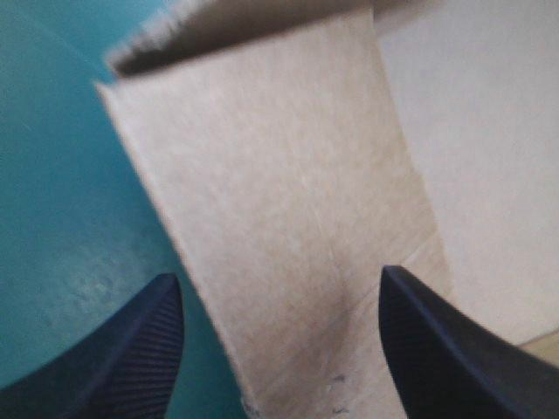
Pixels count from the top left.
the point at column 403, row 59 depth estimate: 0.203 m.
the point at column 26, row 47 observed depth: 0.190 m.
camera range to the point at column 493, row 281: 0.224 m.
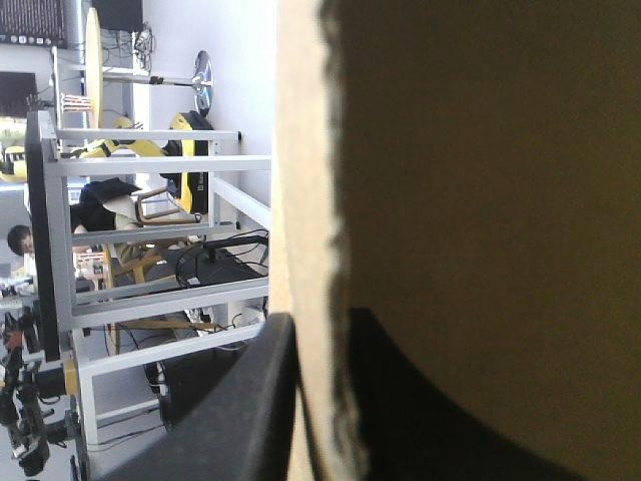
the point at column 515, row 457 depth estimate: 0.061 m.
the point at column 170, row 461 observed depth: 0.062 m.
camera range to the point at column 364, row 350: 0.095 m.
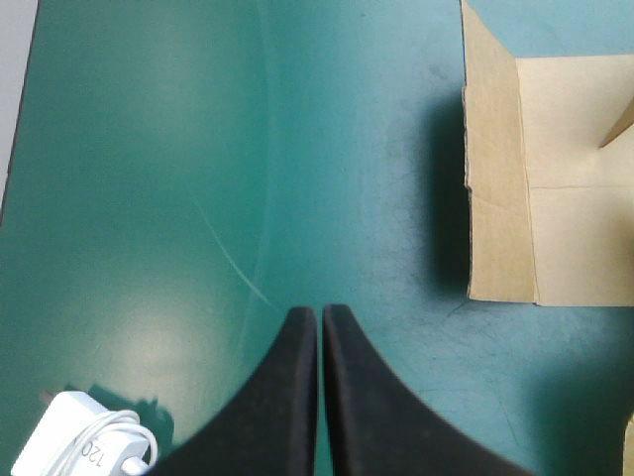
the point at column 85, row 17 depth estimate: 0.372 m.
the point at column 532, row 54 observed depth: 0.353 m.
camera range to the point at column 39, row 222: 0.343 m.
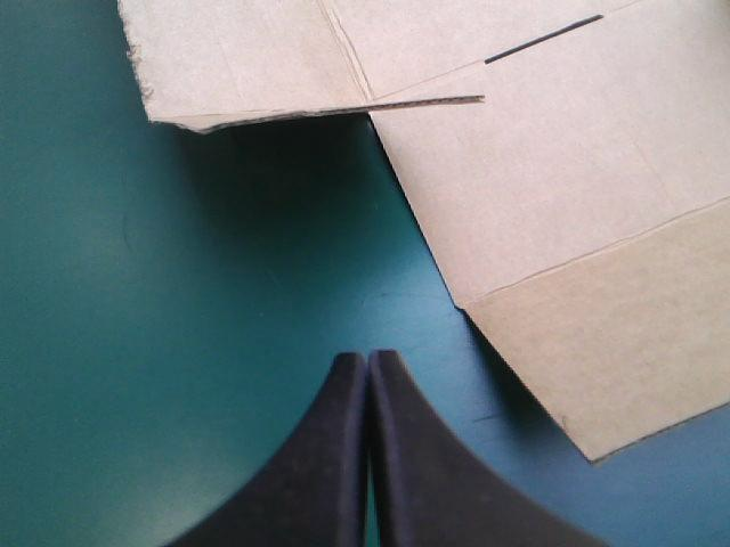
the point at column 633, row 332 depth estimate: 0.212 m.
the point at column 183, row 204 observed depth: 0.244 m.
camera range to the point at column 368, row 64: 0.260 m.
